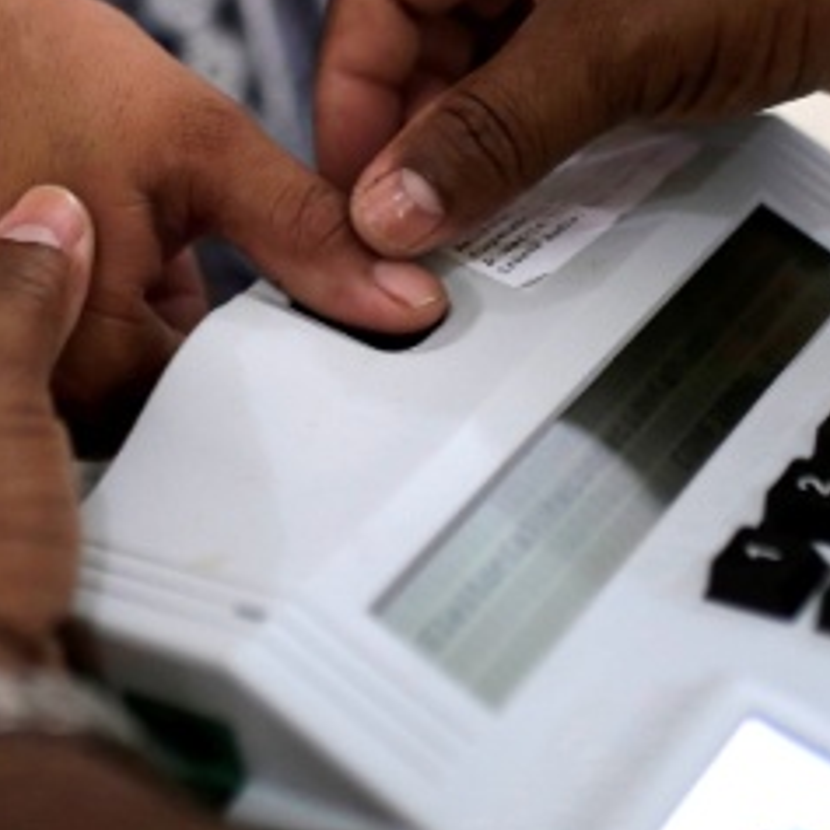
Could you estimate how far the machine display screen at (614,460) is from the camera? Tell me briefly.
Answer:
Roughly 49.6 centimeters.
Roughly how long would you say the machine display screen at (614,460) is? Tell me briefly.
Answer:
Somewhere around 8.5 centimeters.
